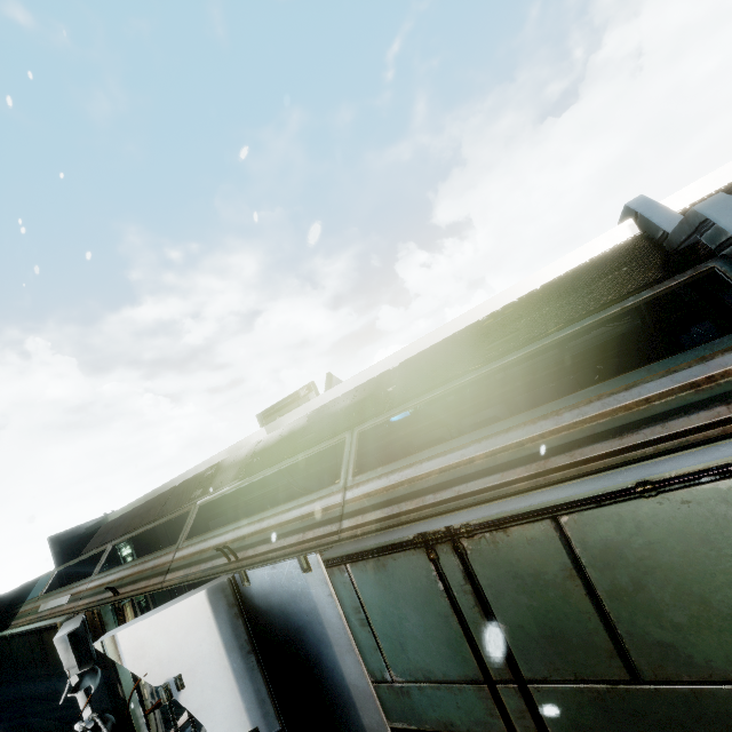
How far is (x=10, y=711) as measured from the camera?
910 cm

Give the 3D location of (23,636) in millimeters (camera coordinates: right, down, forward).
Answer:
(-7488, 5912, 8000)

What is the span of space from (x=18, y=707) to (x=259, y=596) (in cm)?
1019

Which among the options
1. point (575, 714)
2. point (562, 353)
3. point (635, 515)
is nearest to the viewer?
point (635, 515)

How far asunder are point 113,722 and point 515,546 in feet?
24.3

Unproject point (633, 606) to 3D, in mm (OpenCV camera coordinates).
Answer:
(1499, 1352, 2055)

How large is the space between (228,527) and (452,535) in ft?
11.9

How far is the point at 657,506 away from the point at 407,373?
146 inches

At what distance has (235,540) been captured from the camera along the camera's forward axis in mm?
4699

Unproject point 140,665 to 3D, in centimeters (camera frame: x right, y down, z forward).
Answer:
(-236, 312, 382)

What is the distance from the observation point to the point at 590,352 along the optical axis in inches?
322

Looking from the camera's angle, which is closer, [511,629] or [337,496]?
[511,629]

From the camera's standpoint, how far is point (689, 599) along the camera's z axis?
75.7 inches

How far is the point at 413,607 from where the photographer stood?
2799 millimetres

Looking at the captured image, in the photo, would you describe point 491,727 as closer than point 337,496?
Yes

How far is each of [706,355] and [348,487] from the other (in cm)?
308

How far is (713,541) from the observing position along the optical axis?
6.07 ft

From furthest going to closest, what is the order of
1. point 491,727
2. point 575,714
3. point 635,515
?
point 491,727
point 575,714
point 635,515

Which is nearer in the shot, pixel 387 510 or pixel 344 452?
pixel 387 510

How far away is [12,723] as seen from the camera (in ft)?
30.0

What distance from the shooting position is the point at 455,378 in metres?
4.57

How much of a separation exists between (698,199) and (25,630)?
13.9 metres

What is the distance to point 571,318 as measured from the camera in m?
3.94
